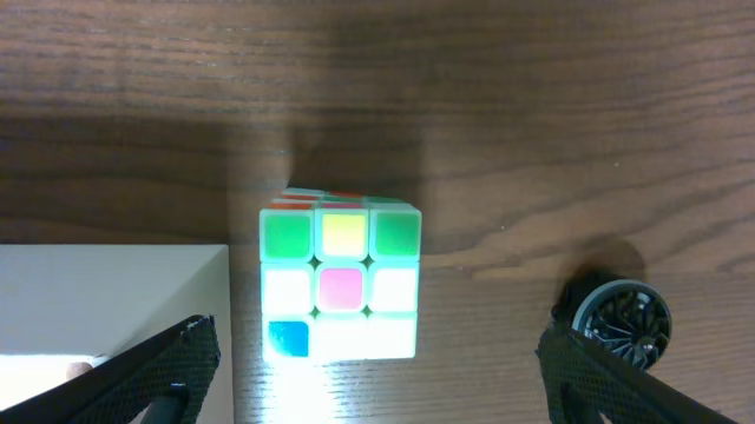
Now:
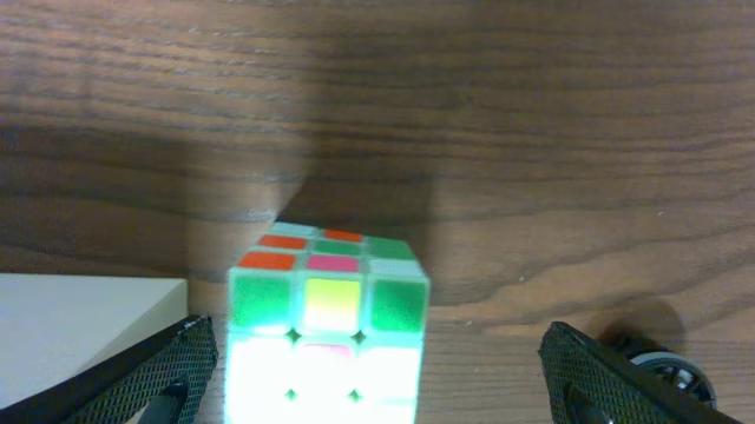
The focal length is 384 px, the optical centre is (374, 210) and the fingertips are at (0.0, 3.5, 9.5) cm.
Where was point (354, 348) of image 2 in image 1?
[364, 270]
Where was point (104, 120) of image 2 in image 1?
[137, 109]
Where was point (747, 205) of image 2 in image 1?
[690, 154]
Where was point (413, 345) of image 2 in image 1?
[411, 266]
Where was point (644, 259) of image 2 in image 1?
[606, 205]
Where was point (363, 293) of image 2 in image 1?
[369, 225]
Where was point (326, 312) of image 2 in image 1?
[340, 242]
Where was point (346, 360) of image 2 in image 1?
[358, 281]
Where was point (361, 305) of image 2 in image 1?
[367, 235]
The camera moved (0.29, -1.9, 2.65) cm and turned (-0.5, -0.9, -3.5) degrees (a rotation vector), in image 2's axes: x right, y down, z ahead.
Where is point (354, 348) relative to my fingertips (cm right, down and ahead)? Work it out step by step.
Match in image 1: (364, 270)
Lens distortion: small
Corrected for the turn = (364, 270) rotated by (0.5, 0.9, 3.5) degrees = (367, 266)
Shift in y = 266 - 348 = -82 px
Pixels from centre = 266 - 210 = 56 px
Depth = (focal length * move down - pixels from centre * move ahead) / shift = (384 * (-1.9) - 56 * 2.65) / (-82) = (-729.6 - 148.4) / (-82) = -878 / (-82) = 10.7 cm
Right of the camera = (x - centre x) * depth / focal length = (354 - 374) * 10.7 / 384 = -0.6 cm
Down from the camera = (y - centre y) * depth / focal length = (348 - 210) * 10.7 / 384 = 3.8 cm
Offset = (right, down, depth) - fingertips = (-0.6, 3.8, 10.7) - (0.0, 3.5, 9.5) = (-0.6, 0.3, 1.2) cm
Would closing now pinch that exact spot? maybe
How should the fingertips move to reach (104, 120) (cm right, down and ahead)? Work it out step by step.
Match in image 1: (137, 109)
Lens distortion: small
Corrected for the turn = (137, 109) rotated by (0.5, 0.9, 3.5) degrees = (151, 92)
Shift in x = 151 - 104 = 47 px
Pixels from centre = 151 - 374 = -223 px
Depth = (focal length * move right - pixels from centre * move ahead) / shift = (384 * 0.29 - (-223) * 2.65) / 47 = (111.36 - (-590.95)) / 47 = 702.31 / 47 = 14.9 cm
Right of the camera = (x - centre x) * depth / focal length = (104 - 374) * 14.9 / 384 = -10.5 cm
Down from the camera = (y - centre y) * depth / focal length = (120 - 210) * 14.9 / 384 = -3.5 cm
Offset = (right, down, depth) - fingertips = (-10.5, -3.5, 14.9) - (0.0, 3.5, 9.5) = (-10.5, -7.0, 5.4) cm
Would closing now pinch that exact spot? no
